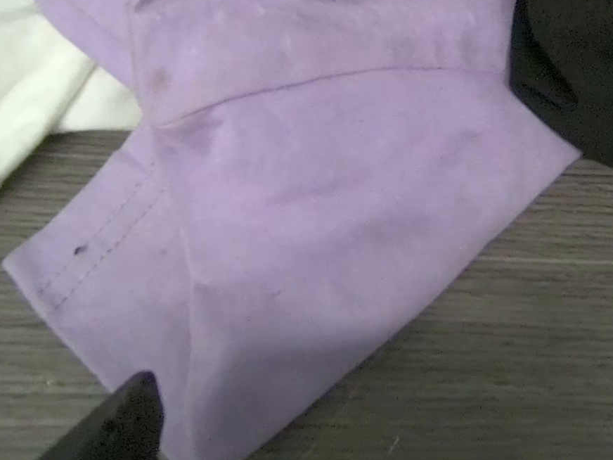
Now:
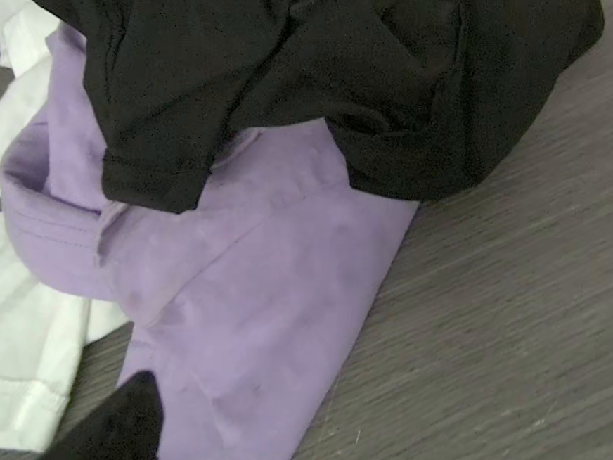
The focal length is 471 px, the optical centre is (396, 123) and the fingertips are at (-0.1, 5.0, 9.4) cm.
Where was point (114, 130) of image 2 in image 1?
out of view
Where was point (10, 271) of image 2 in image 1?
out of view
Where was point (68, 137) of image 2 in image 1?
out of view
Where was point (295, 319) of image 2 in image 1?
[361, 226]
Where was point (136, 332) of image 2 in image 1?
[131, 140]
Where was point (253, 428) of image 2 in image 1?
[244, 351]
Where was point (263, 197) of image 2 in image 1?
[385, 40]
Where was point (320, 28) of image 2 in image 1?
out of view
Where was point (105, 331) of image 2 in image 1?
[90, 125]
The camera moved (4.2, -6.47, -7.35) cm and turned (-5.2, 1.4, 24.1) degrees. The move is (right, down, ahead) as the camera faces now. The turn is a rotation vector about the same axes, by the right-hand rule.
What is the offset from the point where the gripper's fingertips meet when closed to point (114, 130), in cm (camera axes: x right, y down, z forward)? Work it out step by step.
In image 1: out of view, so can't triangulate
Depth by eye ≈ 19.7 cm
Right of the camera = (x - centre x) · depth / focal length = (114 - 396) · 19.7 / 471 = -11.8 cm
Down from the camera = (y - centre y) · depth / focal length = (130 - 123) · 19.7 / 471 = 0.3 cm
Offset = (right, down, depth) - fingertips = (-11.8, 0.3, 19.7) - (-0.1, 5.0, 9.4) = (-11.7, -4.7, 10.3) cm
Between the fingers? no
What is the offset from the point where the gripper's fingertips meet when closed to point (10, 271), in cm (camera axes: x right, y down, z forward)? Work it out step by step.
In image 1: out of view, so can't triangulate
Depth by eye ≈ 22.6 cm
Right of the camera ≈ -18.5 cm
Down from the camera ≈ 6.6 cm
Offset = (right, down, depth) - fingertips = (-18.5, 6.6, 22.6) - (-0.1, 5.0, 9.4) = (-18.4, 1.6, 13.2) cm
Between the fingers? no
